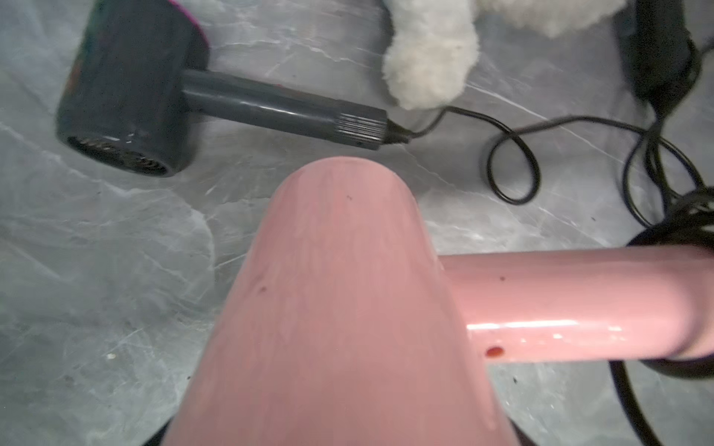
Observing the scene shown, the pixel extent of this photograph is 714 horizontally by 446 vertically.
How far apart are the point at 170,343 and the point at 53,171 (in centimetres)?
17.5

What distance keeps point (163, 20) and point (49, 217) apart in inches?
6.97

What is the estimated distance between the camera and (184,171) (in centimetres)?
22.5

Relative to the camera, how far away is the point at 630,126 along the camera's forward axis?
10.95 inches

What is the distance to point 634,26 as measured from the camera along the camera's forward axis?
29.3 cm

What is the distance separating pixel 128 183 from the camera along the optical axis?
8.58 inches

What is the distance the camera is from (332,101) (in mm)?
218

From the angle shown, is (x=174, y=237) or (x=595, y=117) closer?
(x=174, y=237)

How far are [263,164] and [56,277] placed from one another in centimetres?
18.2

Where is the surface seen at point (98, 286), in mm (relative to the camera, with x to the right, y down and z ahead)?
(-196, 47, 198)

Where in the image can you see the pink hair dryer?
[348, 309]

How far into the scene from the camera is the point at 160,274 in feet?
0.672

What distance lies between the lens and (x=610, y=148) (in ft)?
0.895

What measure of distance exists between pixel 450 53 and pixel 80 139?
265 millimetres

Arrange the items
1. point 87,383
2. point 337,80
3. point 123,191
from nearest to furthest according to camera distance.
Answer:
1. point 87,383
2. point 123,191
3. point 337,80

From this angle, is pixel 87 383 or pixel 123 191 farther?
pixel 123 191

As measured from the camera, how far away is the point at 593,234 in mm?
249

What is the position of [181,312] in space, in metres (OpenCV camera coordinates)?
(-0.131, 0.066, 0.200)
